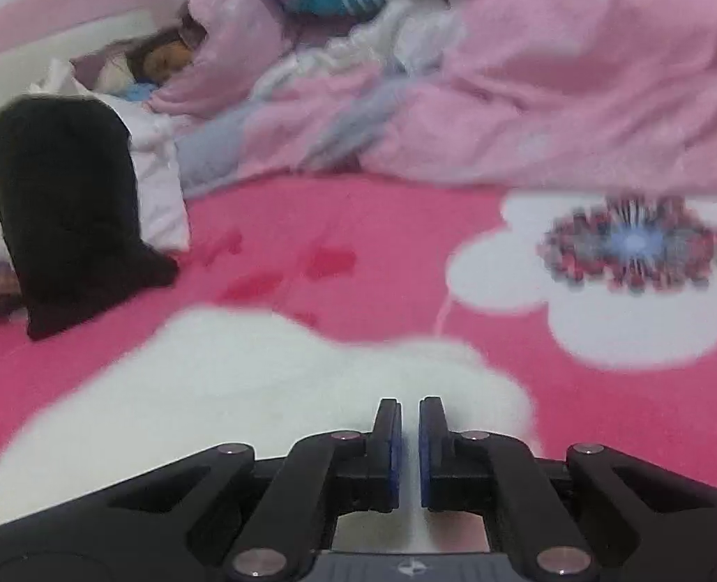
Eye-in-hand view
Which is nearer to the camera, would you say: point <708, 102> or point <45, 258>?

point <708, 102>

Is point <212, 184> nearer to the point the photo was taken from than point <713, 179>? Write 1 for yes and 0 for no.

0

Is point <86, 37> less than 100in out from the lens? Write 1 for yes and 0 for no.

1

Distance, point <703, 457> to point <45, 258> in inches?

21.4

